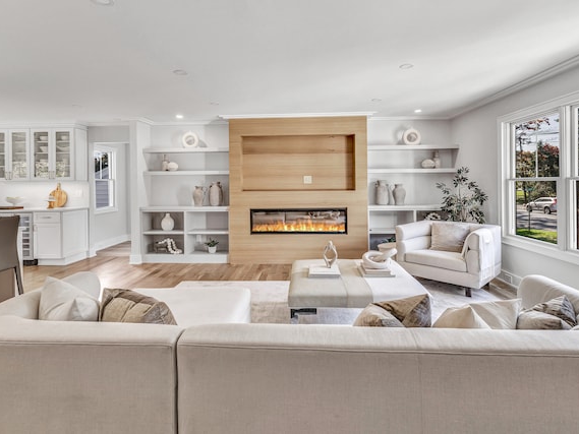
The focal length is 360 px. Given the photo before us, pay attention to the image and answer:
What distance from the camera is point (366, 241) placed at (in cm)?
556

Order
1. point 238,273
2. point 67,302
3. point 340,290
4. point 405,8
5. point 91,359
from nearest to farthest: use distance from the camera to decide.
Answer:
1. point 91,359
2. point 67,302
3. point 405,8
4. point 340,290
5. point 238,273

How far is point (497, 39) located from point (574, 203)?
6.05 feet

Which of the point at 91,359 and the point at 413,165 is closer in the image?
the point at 91,359

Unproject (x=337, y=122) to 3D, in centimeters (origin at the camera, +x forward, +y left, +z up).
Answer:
(554, -75, 148)

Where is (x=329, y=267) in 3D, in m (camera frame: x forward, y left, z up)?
(3.28, -0.37, -0.47)

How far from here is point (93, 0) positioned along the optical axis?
2216mm

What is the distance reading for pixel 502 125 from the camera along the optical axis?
14.6 ft

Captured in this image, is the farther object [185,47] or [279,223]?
[279,223]

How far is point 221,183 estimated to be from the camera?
20.5 ft

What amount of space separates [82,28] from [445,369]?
3.08m

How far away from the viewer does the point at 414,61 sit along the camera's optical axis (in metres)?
3.25

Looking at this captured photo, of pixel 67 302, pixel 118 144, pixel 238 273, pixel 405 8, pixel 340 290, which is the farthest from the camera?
pixel 118 144

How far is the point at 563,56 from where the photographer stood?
10.2ft

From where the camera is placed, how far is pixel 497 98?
4414 mm

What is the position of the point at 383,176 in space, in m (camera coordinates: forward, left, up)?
(6.06, -1.61, 0.70)

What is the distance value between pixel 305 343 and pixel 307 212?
469 cm

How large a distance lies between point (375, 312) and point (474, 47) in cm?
268

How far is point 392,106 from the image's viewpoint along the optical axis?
200 inches

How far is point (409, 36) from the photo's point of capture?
270cm

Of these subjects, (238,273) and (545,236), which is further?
(238,273)

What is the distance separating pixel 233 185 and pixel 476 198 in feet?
11.7

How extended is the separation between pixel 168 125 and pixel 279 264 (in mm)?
3137
